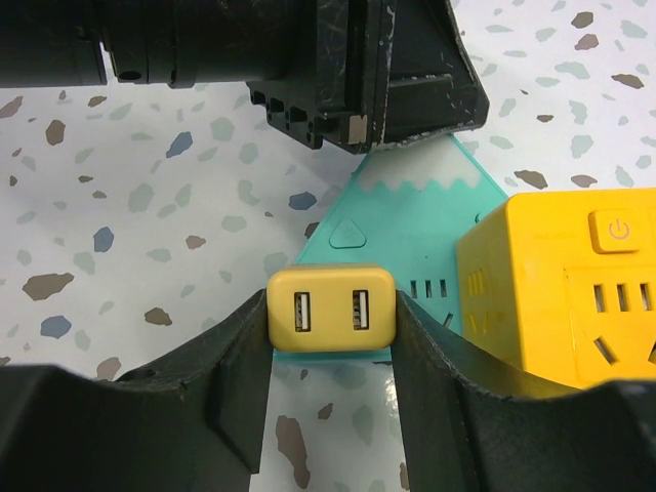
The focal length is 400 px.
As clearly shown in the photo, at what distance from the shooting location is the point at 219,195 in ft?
0.767

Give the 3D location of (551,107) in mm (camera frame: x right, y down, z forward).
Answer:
(136, -92, 252)

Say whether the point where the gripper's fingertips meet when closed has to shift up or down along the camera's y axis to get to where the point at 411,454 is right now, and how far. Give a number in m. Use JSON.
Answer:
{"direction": "down", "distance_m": 0.036}

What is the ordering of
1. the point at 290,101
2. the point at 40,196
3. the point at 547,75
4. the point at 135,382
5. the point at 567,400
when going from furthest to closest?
the point at 547,75 > the point at 40,196 > the point at 290,101 > the point at 135,382 > the point at 567,400

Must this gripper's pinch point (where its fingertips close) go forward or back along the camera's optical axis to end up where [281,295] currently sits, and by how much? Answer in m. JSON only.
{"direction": "back", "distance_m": 0.022}

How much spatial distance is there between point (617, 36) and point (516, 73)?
82 mm

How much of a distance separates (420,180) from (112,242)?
17.1 cm

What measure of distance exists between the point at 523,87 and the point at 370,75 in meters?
0.180

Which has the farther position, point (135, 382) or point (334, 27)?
point (334, 27)

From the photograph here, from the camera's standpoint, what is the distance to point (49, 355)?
20.0 centimetres

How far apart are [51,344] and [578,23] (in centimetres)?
38.7

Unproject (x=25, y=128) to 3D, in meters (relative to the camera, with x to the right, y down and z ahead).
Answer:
(-0.202, -0.080, 0.259)

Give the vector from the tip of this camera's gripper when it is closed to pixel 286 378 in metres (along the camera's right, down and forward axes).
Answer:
(-0.022, 0.042, 0.043)

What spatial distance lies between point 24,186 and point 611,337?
303 mm

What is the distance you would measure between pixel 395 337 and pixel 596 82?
0.240m

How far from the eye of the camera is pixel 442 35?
15.5 cm

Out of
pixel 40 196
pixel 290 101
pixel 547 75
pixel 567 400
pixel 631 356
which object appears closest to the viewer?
pixel 567 400

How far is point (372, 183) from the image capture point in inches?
7.19

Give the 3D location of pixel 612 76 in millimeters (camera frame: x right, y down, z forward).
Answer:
(181, -115, 261)

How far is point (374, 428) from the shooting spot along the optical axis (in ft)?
0.597

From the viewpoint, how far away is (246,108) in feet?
0.851

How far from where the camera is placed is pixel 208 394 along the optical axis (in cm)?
7.2

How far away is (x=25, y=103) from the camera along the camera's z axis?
0.268 m

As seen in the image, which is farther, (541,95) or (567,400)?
(541,95)

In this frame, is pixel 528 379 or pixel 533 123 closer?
pixel 528 379

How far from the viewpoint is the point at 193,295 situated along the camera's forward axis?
210mm

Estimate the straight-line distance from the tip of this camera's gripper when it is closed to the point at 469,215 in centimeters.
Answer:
7.6
